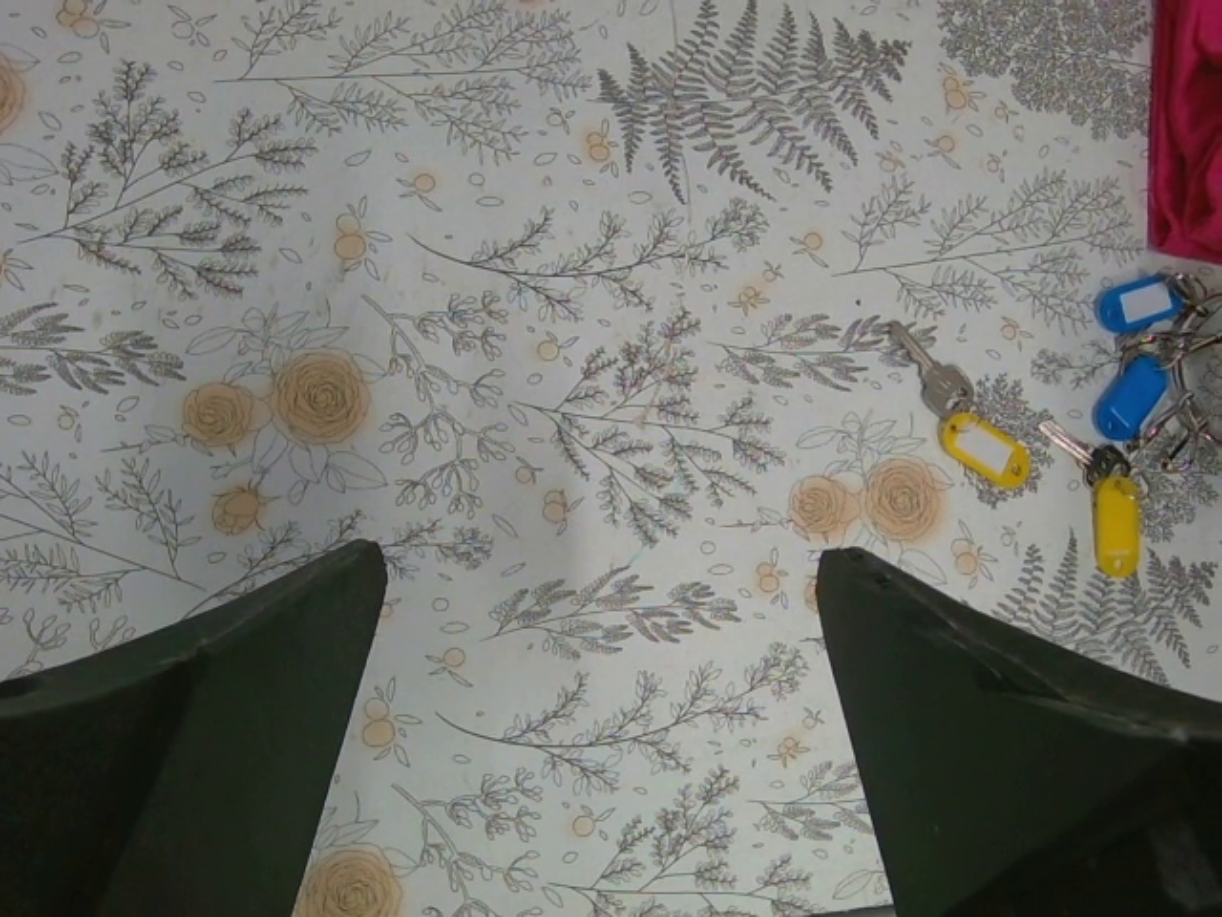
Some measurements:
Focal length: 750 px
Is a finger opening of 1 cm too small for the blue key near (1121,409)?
yes

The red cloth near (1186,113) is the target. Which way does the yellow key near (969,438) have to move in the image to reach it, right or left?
right

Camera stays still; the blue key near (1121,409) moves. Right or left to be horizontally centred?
left

